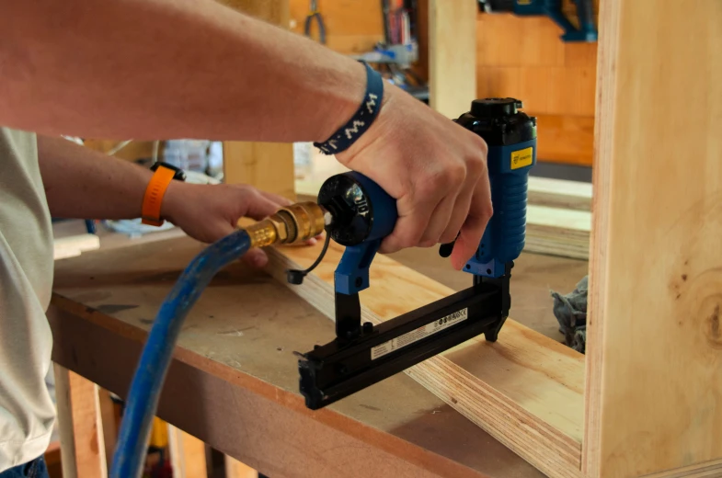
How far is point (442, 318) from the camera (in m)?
0.816
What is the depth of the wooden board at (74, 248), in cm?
180.8
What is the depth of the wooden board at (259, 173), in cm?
155.7
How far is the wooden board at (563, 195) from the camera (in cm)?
168.8
